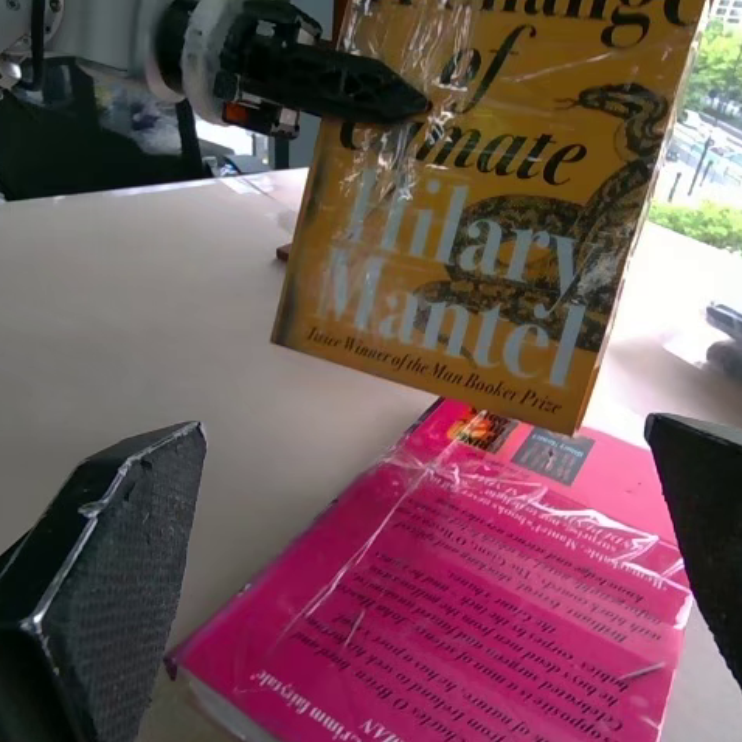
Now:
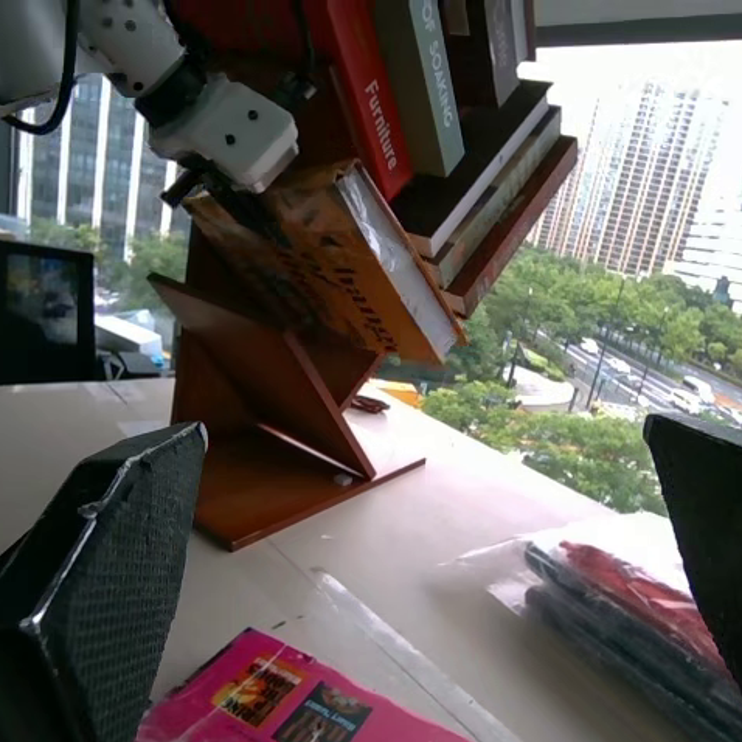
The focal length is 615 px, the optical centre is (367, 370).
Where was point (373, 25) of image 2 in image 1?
out of view
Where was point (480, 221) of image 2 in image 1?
out of view
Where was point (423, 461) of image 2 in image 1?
hidden
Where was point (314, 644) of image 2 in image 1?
hidden
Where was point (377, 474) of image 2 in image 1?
hidden
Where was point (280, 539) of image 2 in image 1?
hidden
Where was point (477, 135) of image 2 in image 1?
out of view
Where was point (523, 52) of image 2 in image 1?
out of view
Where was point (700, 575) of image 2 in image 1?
on the gripper
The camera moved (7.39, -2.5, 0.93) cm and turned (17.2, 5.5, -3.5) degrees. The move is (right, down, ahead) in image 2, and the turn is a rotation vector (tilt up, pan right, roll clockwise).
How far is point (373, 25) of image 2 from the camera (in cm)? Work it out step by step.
Match in image 1: out of view, so can't triangulate
Estimated depth ≈ 35.3 cm
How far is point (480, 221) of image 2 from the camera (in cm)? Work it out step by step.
Match in image 1: out of view, so can't triangulate
Estimated depth ≈ 47.9 cm
